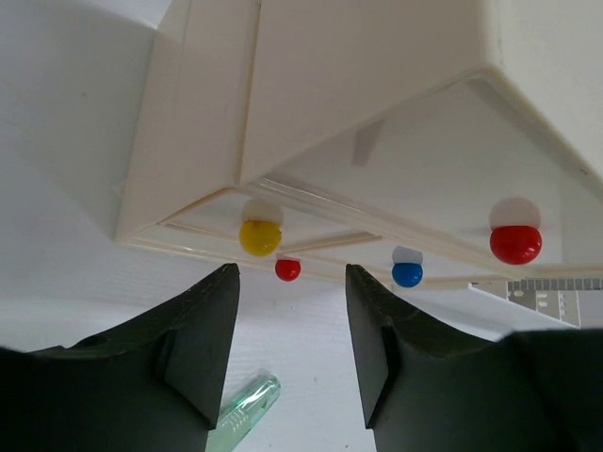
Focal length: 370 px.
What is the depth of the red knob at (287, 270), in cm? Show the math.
Actual size ~ 1.9 cm
Opposite edges: (275, 270), (301, 270)
Size in pixels = 301 - 275 = 26 px
Distance = focal length * actual size / size in pixels = 370 * 1.9 / 26 = 27.0 cm
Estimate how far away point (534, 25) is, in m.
0.071
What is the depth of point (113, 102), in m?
0.251
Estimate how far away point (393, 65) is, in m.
0.069
